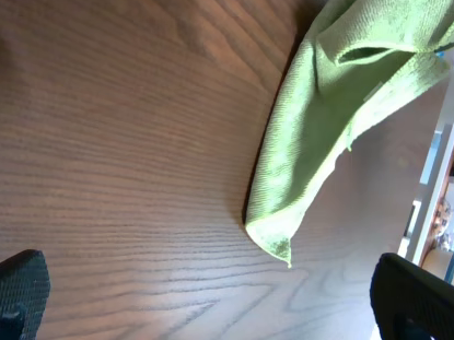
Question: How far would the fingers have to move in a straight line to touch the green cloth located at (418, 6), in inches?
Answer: 10.0

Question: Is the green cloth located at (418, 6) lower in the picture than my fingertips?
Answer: no

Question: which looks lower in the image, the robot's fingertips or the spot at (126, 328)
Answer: the spot at (126, 328)

